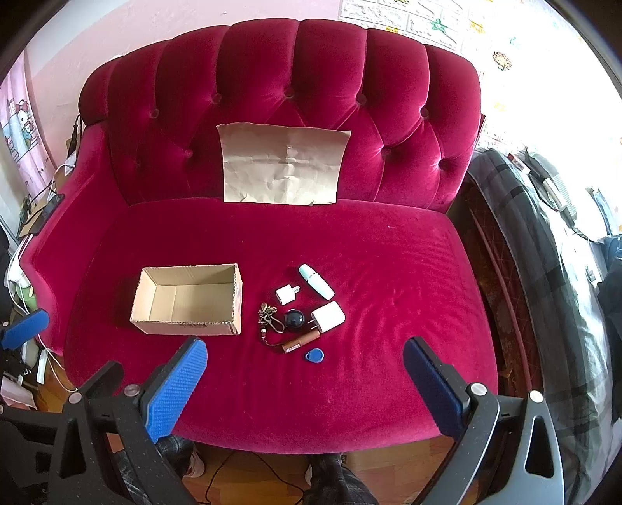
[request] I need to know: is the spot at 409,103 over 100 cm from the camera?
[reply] No
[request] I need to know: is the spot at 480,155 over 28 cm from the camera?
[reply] Yes
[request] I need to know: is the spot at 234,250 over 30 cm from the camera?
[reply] Yes
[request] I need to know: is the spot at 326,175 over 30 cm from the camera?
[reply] Yes
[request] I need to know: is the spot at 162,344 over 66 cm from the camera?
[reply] No
